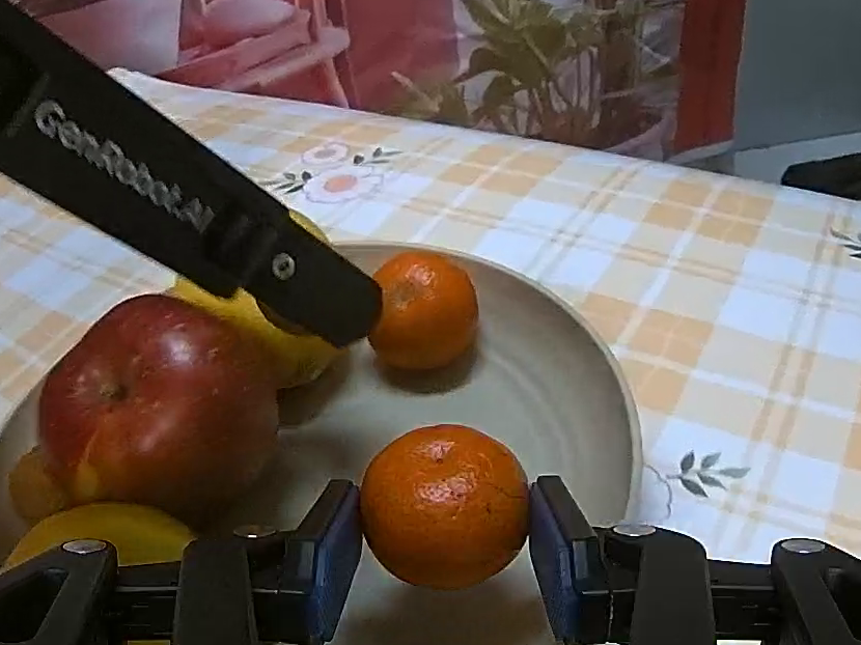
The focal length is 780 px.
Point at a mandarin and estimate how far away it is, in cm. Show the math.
Pixel: (442, 496)
Opposite edges: (440, 425), (447, 589)
Size in the image = √((447 - 440)² + (589 - 425)²) = 164 px
Actual size ≈ 3.0 cm
Depth = focal length × actual size / size in the image = 780 × 3.0 / 164 = 14.3 cm
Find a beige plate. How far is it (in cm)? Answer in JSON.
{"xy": [540, 384], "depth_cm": 23.6}
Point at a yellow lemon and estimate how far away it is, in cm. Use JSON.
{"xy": [143, 533], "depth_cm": 15.2}
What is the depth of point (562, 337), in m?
0.232
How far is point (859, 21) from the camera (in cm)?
120.9
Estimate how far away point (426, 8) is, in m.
0.739
